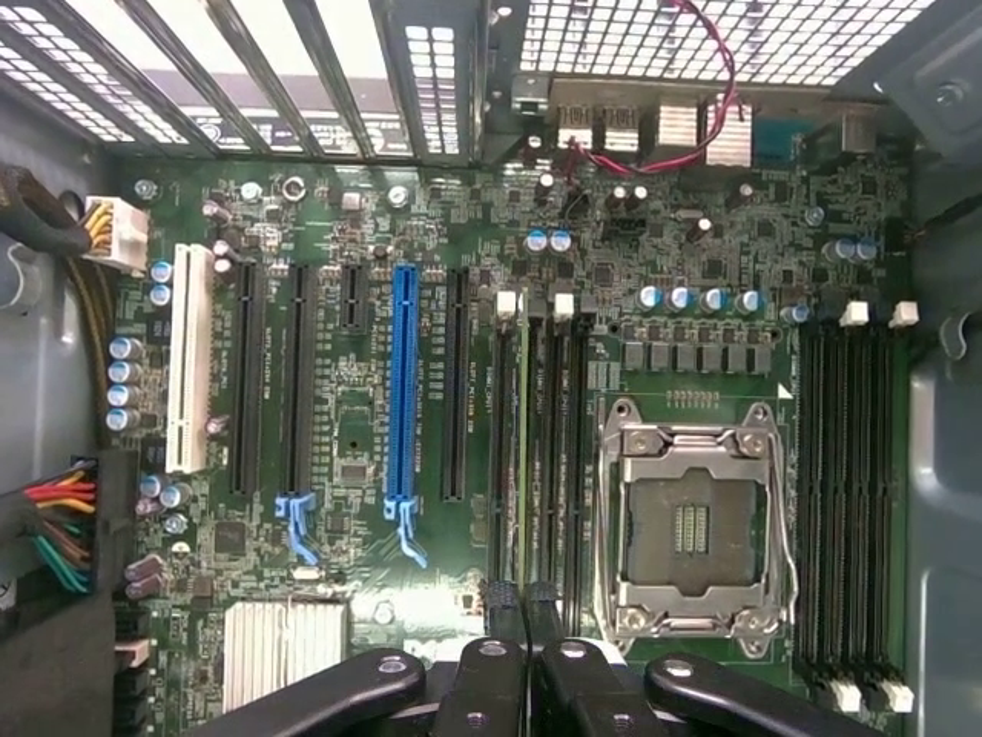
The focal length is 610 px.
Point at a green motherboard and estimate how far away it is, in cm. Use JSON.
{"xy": [537, 323], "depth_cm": 23.2}
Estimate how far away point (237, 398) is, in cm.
23.4
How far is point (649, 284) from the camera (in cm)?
24.7
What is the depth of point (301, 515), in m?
0.231
